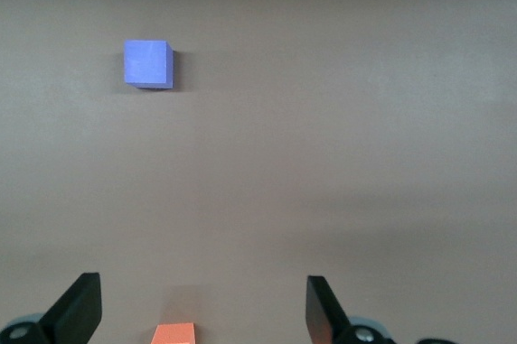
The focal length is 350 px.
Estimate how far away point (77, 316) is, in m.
0.126
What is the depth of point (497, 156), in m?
0.563
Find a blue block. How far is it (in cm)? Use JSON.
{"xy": [148, 59], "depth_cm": 48.8}
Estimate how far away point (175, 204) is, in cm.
56.6
